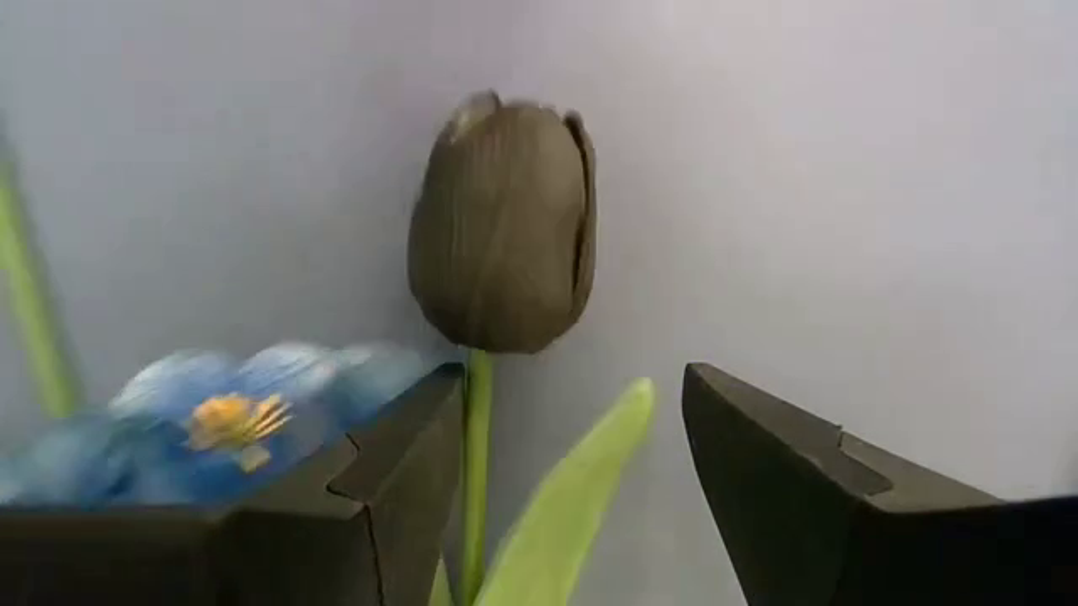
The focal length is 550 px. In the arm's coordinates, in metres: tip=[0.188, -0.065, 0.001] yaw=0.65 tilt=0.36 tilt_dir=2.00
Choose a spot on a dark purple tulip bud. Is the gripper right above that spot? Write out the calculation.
Dark purple tulip bud: pixel (502, 219)
Spot straight below the gripper: (576, 376)
Gap right in the picture ~ -0.018 m
Gap up in the picture ~ 0.031 m
Picture right, in the arm's axes = (cos(yaw), sin(yaw)) = (cos(0.65), sin(0.65)) = (0.796, 0.605)
Picture up, in the arm's axes = (-sin(yaw), cos(yaw)) = (-0.605, 0.796)
Move = gap right * picture right + gap up * picture up = -0.018 * (0.796, 0.605) + 0.031 * (-0.605, 0.796) = (-0.033, 0.014) m
New position = tip + move = (0.188, -0.065) + (-0.033, 0.014) = (0.155, -0.051) m
Length of the move = sqrt((-0.033)**2 + 0.014**2) = 0.036 m
Lined up (within 0.02 m)? 0.036 >= 0.02, so no
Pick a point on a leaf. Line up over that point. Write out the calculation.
Leaf: pixel (580, 480)
Spot straight below the gripper: (576, 376)
Gap right in the picture ~ 0.000 m
Gap up in the picture ~ -0.023 m
Picture right, in the arm's axes = (cos(yaw), sin(yaw)) = (cos(0.65), sin(0.65)) = (0.796, 0.605)
Picture up, in the arm's axes = (-sin(yaw), cos(yaw)) = (-0.605, 0.796)
Move = gap right * picture right + gap up * picture up = 0.000 * (0.796, 0.605) + (-0.023) * (-0.605, 0.796) = (0.014, -0.018) m
New position = tip + move = (0.188, -0.065) + (0.014, -0.018) = (0.202, -0.083) m
Length of the move = sqrt(0.014**2 + (-0.018)**2) = 0.023 m
Lined up before the move (within 0.02 m)? 0.023 >= 0.02, so no
